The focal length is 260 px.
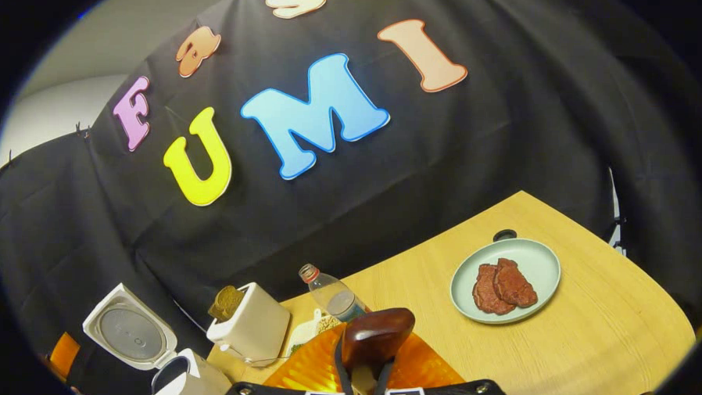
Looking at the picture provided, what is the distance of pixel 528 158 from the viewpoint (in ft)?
2.162

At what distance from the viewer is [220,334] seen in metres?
0.450

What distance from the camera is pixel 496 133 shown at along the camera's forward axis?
0.664m

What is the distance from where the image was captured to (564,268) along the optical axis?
30.2 cm

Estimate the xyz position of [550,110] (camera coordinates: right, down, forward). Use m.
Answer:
(0.647, -0.345, 0.590)

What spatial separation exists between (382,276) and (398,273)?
0.152 ft

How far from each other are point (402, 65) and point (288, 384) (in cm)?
82.0

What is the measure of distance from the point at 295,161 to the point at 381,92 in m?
0.353

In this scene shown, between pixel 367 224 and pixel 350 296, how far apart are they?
0.400m

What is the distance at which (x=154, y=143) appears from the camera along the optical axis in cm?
74.8

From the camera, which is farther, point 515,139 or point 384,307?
point 515,139

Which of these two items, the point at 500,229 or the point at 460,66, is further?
the point at 460,66

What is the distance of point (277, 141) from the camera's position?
754 millimetres

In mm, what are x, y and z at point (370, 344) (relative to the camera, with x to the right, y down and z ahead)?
(7, 63, 80)

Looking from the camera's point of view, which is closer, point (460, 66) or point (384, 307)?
point (384, 307)

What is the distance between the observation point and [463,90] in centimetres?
64.9

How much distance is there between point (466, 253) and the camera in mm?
516
